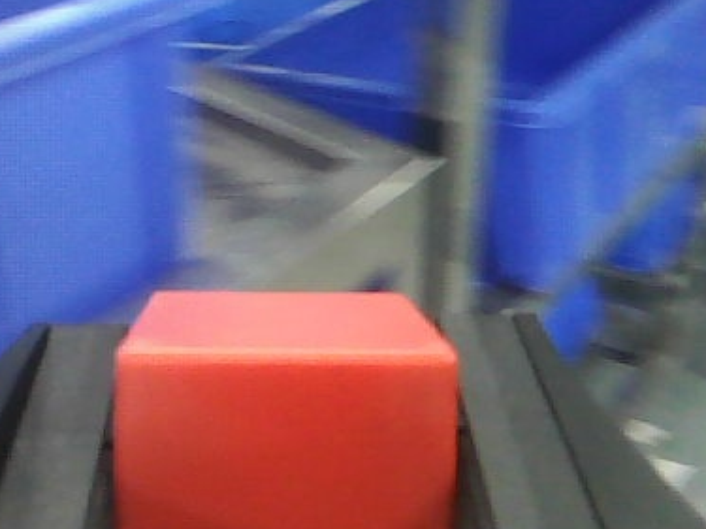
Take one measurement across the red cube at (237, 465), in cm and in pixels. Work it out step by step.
True size ≈ 3.5 cm
Endpoints: (113, 465), (456, 465)
Apparent size = 456 - 113 = 343 px
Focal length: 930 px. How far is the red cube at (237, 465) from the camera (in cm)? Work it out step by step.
Distance = focal length · true size / apparent size = 930 · 3.5 / 343 = 9.5 cm
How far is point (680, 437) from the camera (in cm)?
169.2
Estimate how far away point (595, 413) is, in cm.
9.5
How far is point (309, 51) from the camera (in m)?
1.06
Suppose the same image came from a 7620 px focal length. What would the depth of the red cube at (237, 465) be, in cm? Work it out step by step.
Distance = focal length · true size / apparent size = 7620 · 3.5 / 343 = 77.8 cm
